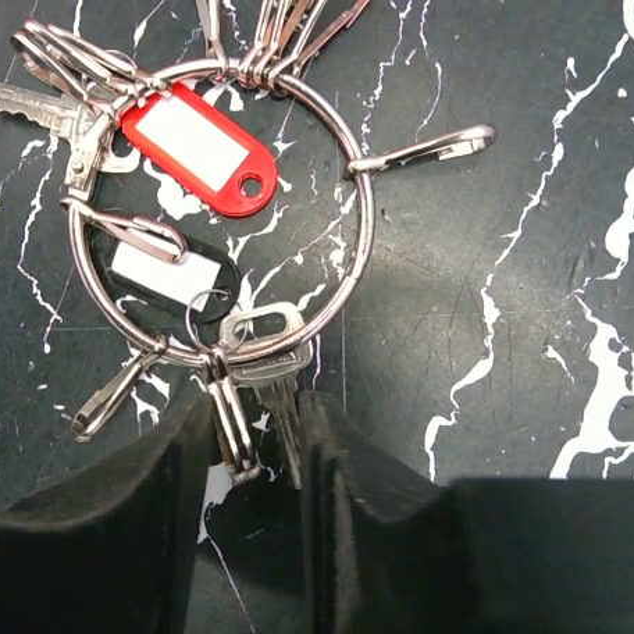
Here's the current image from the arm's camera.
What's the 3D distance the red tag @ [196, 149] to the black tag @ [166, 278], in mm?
~37 mm
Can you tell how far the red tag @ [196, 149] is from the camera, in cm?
~15.0 cm
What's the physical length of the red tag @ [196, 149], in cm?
~4.4 cm
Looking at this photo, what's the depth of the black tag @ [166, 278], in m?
~0.154 m
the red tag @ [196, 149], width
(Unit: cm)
~2.2 cm
